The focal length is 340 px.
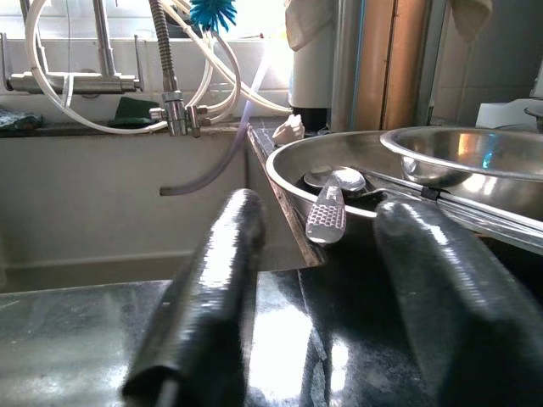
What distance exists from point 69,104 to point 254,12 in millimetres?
325

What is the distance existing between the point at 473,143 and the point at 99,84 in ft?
1.57

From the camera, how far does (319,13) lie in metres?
0.42

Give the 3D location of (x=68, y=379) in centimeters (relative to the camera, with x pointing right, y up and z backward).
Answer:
(-6.4, -5.7, -10.5)

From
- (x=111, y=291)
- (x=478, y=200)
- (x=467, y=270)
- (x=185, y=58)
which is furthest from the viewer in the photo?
(x=185, y=58)

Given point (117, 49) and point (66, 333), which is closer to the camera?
point (66, 333)

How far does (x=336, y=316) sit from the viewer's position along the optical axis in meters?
0.13

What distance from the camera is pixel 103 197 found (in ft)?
1.74

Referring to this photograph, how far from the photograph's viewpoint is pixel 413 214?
84 mm

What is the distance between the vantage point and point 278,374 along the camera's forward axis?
4.20 inches

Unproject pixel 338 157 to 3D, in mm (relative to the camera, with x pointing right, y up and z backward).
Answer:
(52, 31, -276)

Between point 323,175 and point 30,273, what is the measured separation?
0.52 m

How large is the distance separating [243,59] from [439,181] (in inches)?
17.26

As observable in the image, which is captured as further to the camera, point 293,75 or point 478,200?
point 293,75

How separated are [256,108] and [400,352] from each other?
1.479 ft

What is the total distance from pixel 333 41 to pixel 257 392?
424 mm

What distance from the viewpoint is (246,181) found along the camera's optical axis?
20.72 inches

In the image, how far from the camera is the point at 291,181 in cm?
22.8

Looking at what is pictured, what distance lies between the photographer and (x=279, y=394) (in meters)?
0.10

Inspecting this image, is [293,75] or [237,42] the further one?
[237,42]

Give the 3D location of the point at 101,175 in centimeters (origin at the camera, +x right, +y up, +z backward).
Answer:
(-26.4, 3.1, -51.8)

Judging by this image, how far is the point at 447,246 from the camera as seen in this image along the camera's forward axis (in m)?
0.07

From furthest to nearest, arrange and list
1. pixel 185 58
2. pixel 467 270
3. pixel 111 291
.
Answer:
1. pixel 185 58
2. pixel 111 291
3. pixel 467 270
